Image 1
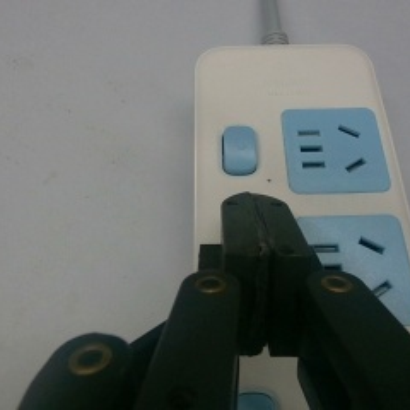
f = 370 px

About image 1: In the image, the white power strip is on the right.
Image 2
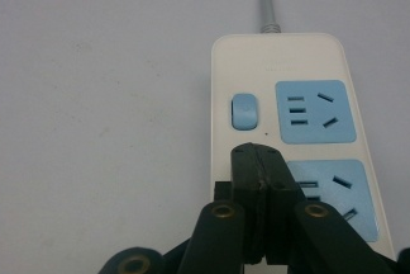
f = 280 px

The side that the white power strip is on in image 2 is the right.
